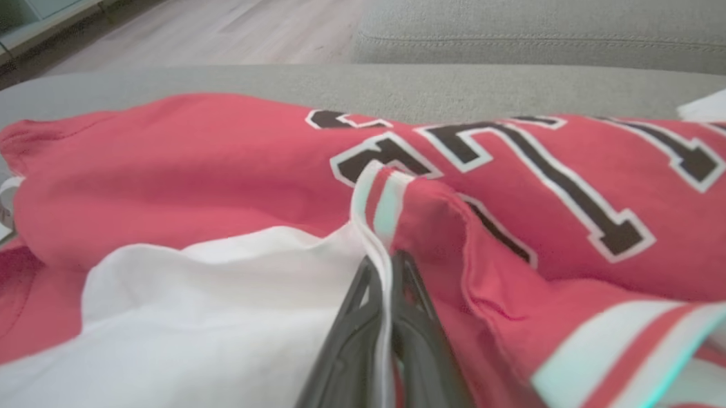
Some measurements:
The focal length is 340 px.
> Length of the straight line joining point 605,59 and point 649,56 in cm?
3.9 cm.
> What depth would a depth sensor at the camera report for point 328,23 in cm?
144.2 cm.
> Compared with point 239,27, is point 605,59 closer to the camera?
Yes.
> Give me the depth of point 195,51. I need it in cm.
145.5 cm.
